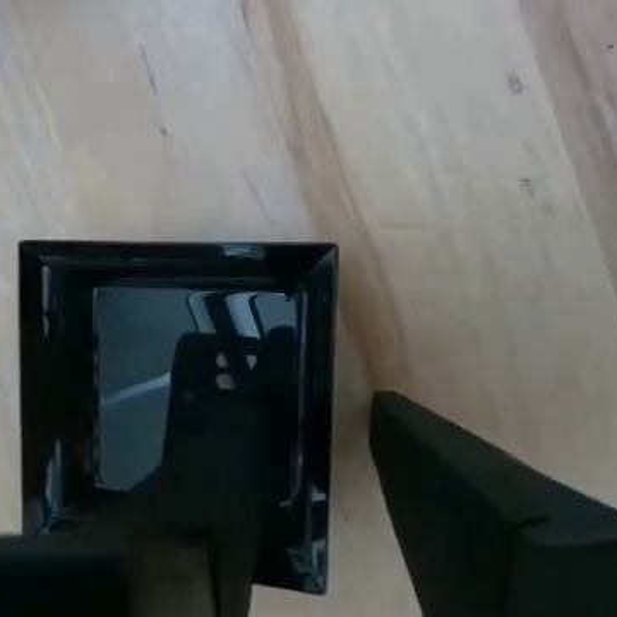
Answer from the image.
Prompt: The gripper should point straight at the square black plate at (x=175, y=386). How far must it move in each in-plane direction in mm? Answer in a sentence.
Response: The move is 26 mm left and 7 mm up.

